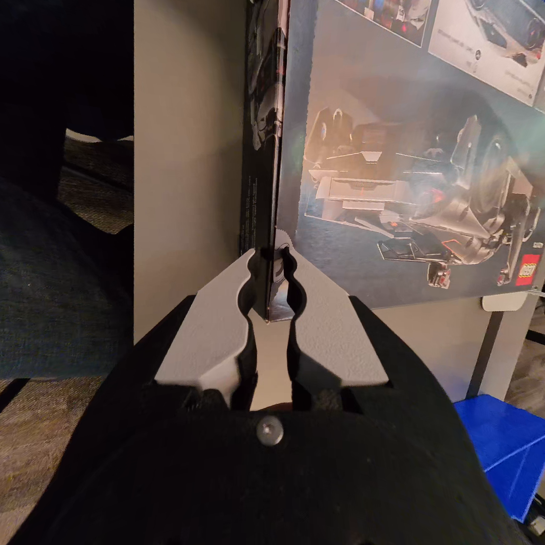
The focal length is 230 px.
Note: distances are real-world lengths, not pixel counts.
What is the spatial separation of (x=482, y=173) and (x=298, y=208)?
0.647 ft

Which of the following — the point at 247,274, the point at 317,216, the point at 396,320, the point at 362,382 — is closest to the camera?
the point at 362,382

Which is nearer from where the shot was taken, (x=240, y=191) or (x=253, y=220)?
(x=253, y=220)

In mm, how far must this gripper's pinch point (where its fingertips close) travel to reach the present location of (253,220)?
28

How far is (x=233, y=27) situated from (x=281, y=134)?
0.114 metres

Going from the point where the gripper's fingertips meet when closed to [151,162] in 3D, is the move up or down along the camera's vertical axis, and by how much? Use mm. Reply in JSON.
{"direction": "up", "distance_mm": 65}

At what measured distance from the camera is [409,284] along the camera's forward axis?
20.2 cm

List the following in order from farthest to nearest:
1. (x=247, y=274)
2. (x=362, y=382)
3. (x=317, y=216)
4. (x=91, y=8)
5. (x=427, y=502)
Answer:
(x=91, y=8), (x=317, y=216), (x=247, y=274), (x=362, y=382), (x=427, y=502)

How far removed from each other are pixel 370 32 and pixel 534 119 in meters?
0.220

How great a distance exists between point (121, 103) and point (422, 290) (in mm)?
443

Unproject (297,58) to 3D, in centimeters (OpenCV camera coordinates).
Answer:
(1.4, -11.7, 12.4)

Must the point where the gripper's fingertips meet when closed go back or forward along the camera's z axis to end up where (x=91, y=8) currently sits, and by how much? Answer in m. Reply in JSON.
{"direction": "forward", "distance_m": 0.039}

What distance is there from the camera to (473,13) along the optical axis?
0.549 feet

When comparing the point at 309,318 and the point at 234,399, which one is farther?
the point at 234,399

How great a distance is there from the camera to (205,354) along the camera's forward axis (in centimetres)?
7.0

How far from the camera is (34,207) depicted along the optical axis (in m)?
0.220

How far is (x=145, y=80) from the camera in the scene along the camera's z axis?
154 mm

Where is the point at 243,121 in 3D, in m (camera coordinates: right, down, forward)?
(-0.023, -0.120, 0.181)

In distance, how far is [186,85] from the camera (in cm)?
16.4

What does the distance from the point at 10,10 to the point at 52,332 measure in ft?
0.848

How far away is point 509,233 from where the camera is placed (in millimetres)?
252

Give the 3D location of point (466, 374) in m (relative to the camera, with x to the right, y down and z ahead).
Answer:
(0.371, 0.195, 0.437)

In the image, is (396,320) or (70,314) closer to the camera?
(70,314)

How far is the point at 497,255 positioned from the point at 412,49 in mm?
224

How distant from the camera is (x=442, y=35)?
0.527 ft

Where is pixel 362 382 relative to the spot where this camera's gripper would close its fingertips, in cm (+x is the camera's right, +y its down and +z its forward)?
(2.4, 4.5, -8.9)

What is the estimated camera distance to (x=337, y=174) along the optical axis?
150mm
